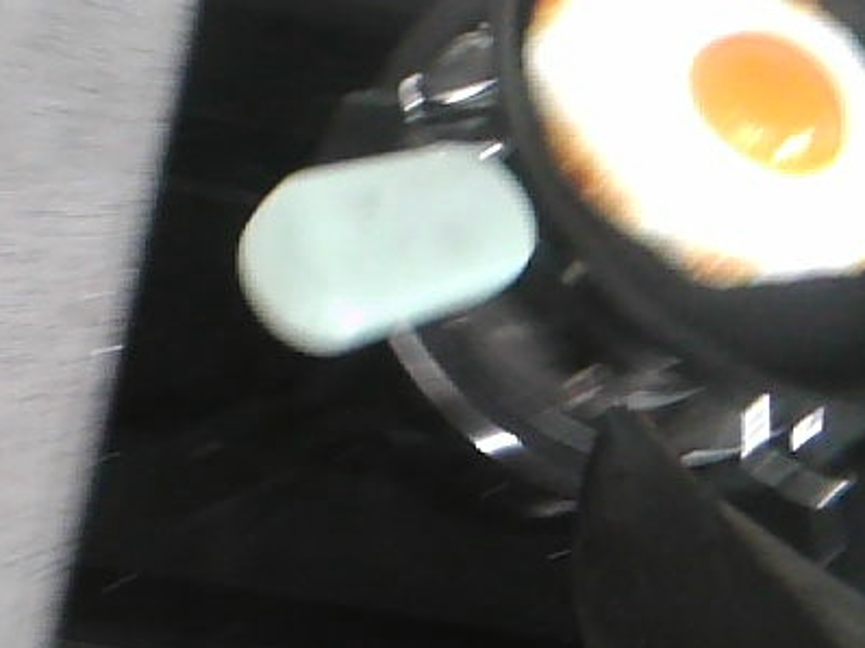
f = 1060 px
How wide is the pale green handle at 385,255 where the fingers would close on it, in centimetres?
3.5cm
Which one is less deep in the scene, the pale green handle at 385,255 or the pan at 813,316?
the pale green handle
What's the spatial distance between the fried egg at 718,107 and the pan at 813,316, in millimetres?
58mm
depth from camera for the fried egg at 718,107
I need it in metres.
0.276m
